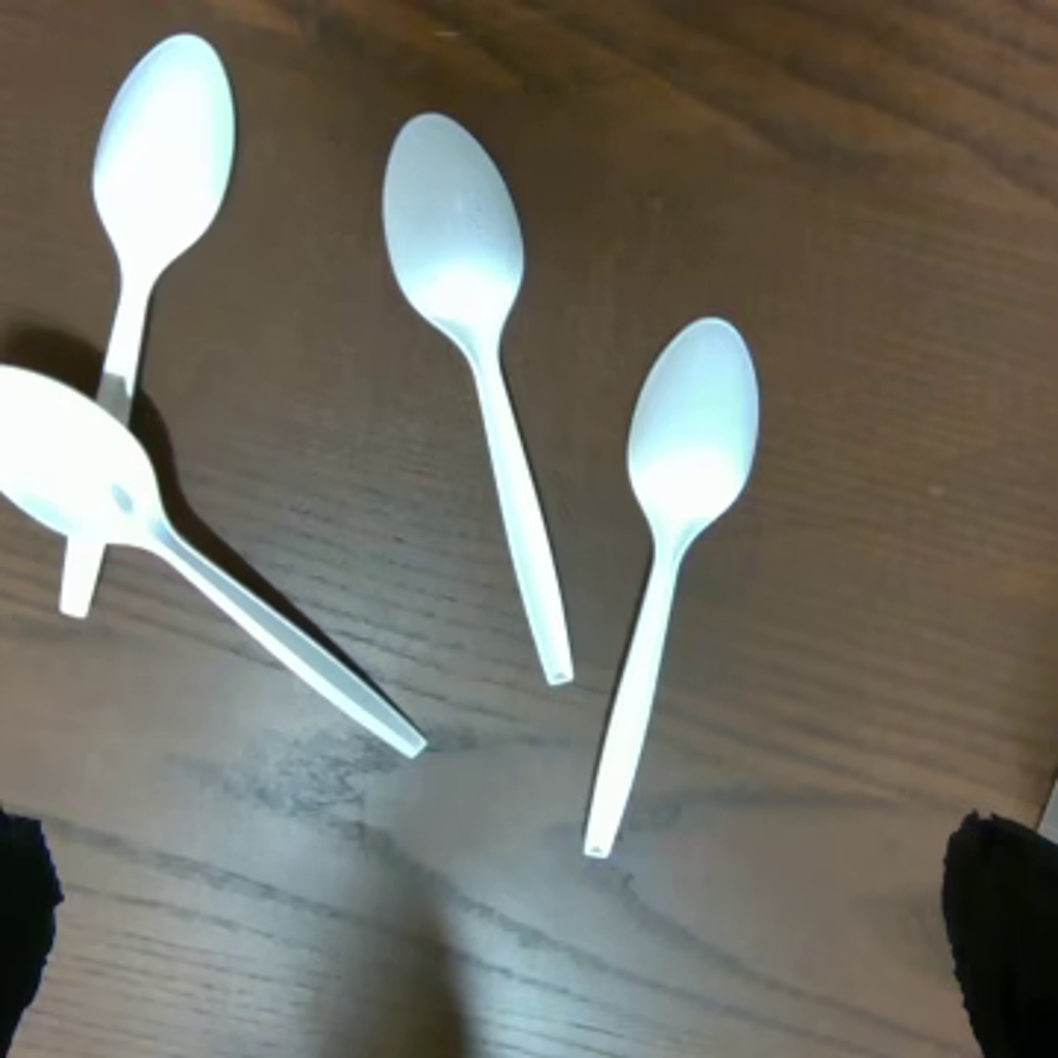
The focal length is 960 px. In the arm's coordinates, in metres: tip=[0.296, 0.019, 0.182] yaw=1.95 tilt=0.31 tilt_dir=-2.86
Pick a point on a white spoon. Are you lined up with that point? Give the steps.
White spoon: at (454, 230)
Spot straight below the gripper: (464, 547)
Error right in the image ≈ -0.004 m
Error up in the image ≈ 0.091 m
Image right, in the arm's axes = (cos(yaw), sin(yaw)) = (cos(1.95), sin(1.95)) = (-0.370, 0.929)
Image up, in the arm's axes = (-sin(yaw), cos(yaw)) = (-0.929, -0.370)
Move = error right × image right + error up × image up = -0.004 × (-0.370, 0.929) + 0.091 × (-0.929, -0.370) = (-0.083, -0.037) m
Goal = tip + move = (0.296, 0.019) + (-0.083, -0.037) = (0.213, -0.018) m
Length of the move = √((-0.083)² + (-0.037)²) = 0.091 m
Lined up (within 0.02 m)? 0.091 ≥ 0.02, so no
